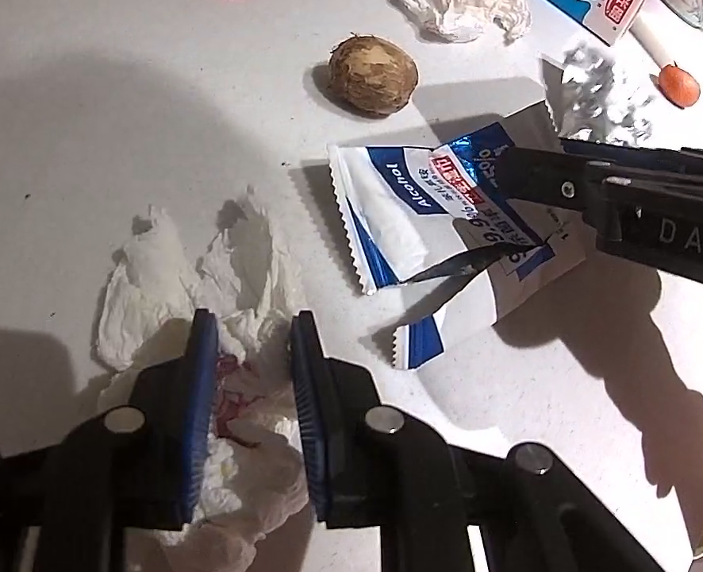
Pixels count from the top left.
Need depth of pixel [424, 145] from the camera. Answer in cm. Answer: ~19.7 cm
Tell me if pixel [351, 107] is farther away than pixel [137, 305]. Answer: Yes
Tell me how far into the scene pixel [63, 323] sits, measured from the camera. Answer in cm. Answer: ~12.7 cm
